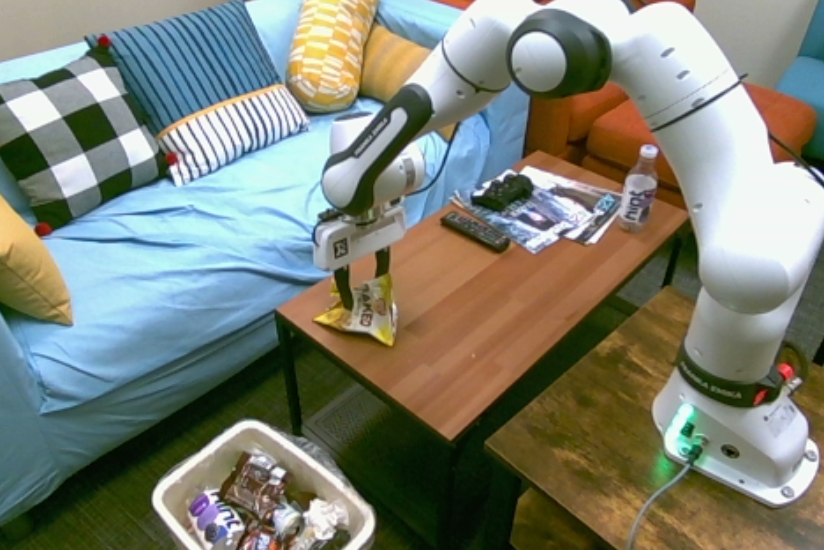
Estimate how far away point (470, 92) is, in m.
0.940
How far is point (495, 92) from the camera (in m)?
0.953
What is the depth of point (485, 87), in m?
0.932
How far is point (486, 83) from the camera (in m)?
0.927
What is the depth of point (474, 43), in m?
0.898
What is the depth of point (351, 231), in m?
1.211
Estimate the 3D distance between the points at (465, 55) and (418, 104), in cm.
9.2
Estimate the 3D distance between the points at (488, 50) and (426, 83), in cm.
10.2
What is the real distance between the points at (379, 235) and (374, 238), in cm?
1.4
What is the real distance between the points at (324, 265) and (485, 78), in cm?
44.5
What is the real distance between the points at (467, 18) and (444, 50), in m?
0.054
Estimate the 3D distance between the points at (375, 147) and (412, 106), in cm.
8.8
